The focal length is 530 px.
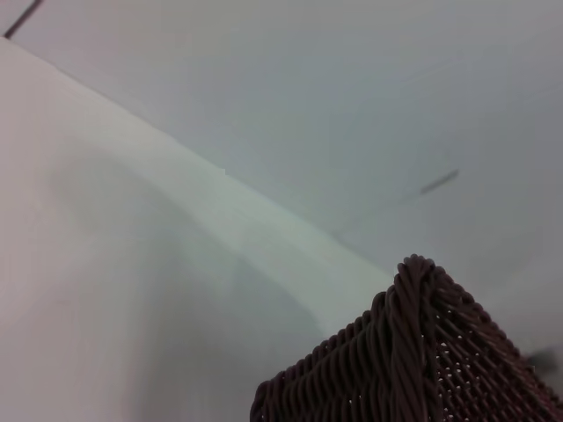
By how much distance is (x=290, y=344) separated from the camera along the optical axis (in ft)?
1.330

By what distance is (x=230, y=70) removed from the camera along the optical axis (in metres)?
0.381

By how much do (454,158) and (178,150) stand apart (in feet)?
0.671

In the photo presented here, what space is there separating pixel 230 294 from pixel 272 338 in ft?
0.150

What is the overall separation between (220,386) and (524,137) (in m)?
0.266

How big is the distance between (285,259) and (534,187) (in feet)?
0.630

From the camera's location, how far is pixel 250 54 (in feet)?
1.226

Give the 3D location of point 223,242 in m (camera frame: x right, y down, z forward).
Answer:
(-0.039, 0.022, 0.401)

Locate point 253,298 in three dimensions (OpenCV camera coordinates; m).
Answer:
(-0.016, 0.064, 0.398)

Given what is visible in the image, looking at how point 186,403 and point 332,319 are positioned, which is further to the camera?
point 332,319

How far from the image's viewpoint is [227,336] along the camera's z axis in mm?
365

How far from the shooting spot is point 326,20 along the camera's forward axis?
14.03 inches

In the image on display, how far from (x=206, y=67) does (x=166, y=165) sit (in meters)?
0.077

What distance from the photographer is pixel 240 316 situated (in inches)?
15.04

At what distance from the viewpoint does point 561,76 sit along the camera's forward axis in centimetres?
35.7

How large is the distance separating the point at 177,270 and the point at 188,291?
16 millimetres

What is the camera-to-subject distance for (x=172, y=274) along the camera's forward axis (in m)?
0.355

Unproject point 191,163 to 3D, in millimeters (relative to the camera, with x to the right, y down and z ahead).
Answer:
(-65, -38, 413)

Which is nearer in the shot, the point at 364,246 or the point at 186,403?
the point at 186,403

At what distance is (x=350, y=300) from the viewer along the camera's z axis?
449 mm
